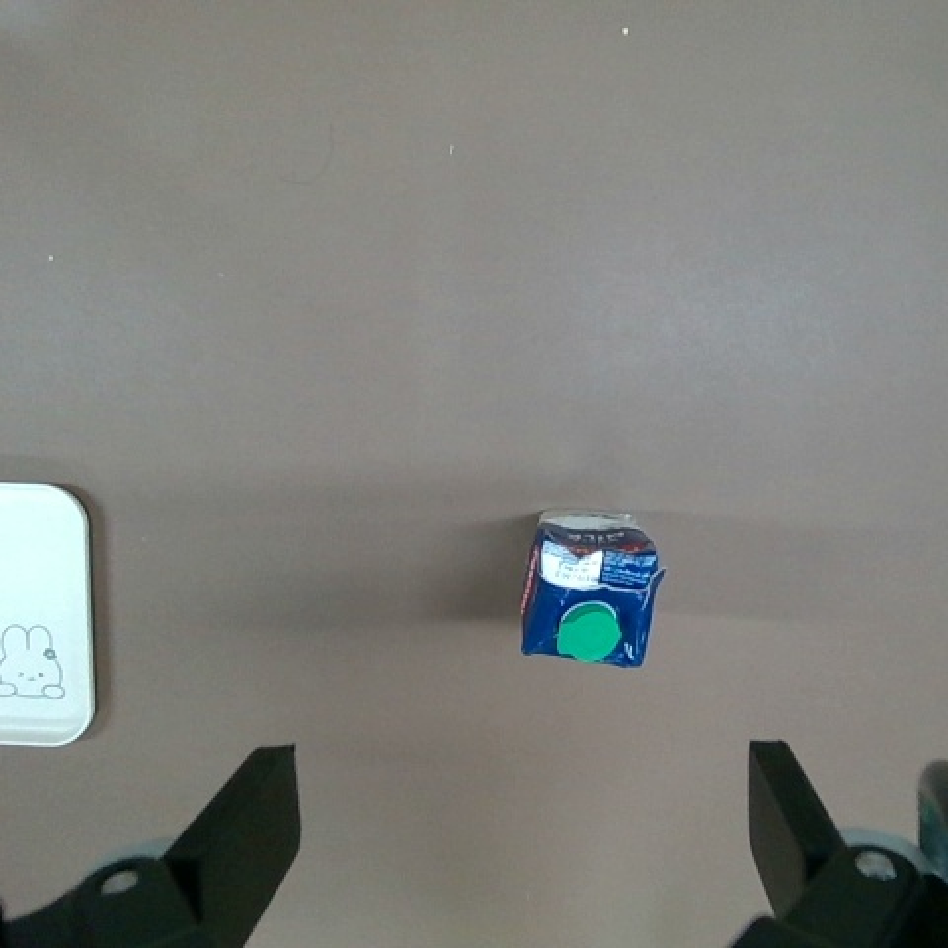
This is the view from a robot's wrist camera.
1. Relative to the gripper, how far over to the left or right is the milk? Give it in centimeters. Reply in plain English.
I need to move sideways to line up with the milk, and the move is 2.3 cm right.
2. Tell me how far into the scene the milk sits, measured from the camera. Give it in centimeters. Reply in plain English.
From the lens, the milk is about 41.2 cm away.
